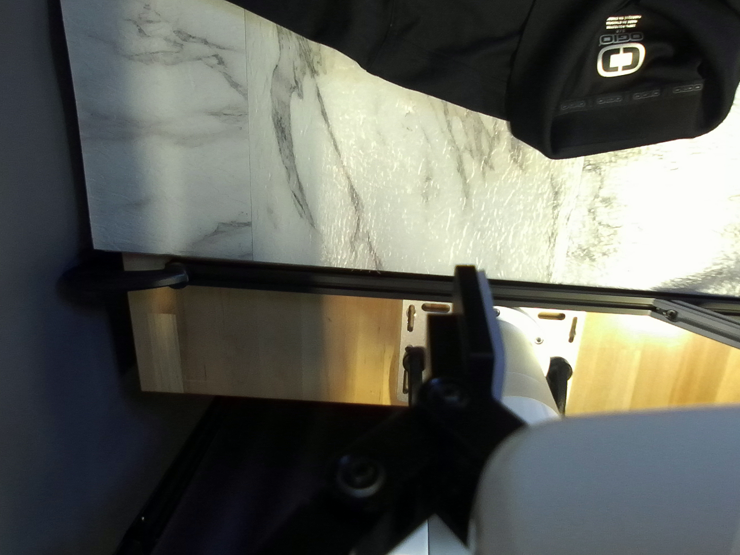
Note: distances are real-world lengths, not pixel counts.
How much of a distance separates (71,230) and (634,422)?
58.1 centimetres

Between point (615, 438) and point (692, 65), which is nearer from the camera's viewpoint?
point (615, 438)

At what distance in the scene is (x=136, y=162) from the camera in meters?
0.535

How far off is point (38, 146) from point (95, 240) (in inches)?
3.98

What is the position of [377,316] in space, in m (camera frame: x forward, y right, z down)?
(0.574, 0.008, 0.040)

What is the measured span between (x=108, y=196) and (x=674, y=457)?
22.44 inches

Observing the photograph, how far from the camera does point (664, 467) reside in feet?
0.216

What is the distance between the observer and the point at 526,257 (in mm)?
534

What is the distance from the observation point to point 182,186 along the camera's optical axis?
0.540 meters

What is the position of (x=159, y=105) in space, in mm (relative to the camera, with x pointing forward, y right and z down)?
(515, -188, -154)

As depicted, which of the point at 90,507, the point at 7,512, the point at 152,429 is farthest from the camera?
the point at 152,429

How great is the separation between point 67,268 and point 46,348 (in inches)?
3.04

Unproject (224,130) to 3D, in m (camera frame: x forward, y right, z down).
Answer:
(0.518, -0.131, -0.134)

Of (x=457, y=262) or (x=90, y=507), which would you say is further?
(x=90, y=507)

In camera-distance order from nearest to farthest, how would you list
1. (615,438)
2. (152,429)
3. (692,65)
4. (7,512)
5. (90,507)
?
1. (615,438)
2. (692,65)
3. (7,512)
4. (90,507)
5. (152,429)

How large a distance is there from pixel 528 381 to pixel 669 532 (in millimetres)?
379

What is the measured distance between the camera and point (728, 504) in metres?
0.061

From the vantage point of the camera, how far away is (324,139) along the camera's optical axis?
20.20 inches

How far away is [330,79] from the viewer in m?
0.495

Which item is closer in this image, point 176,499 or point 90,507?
point 90,507

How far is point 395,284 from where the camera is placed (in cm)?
54.8

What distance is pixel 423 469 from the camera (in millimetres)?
93

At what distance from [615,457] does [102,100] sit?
55.5 cm
